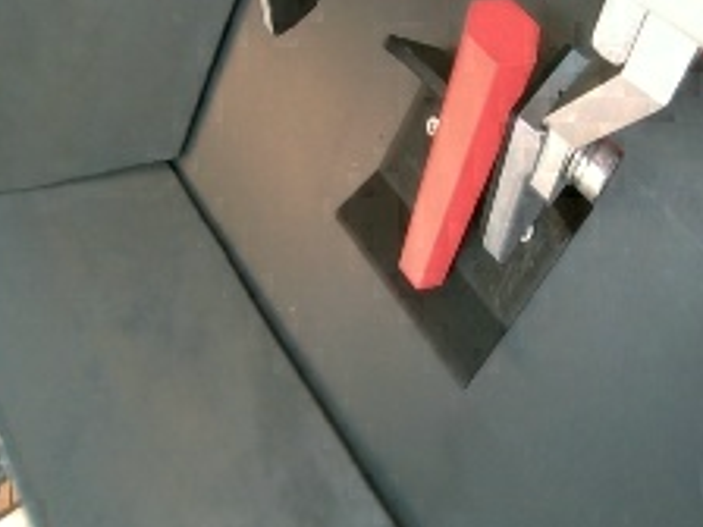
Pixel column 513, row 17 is 99 millimetres above the table.
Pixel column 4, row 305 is 123 millimetres above the table.
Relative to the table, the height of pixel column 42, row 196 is 78 millimetres.
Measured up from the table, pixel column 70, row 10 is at 84 millimetres.
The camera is 306 millimetres above the table.
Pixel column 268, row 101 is 0 millimetres above the table.
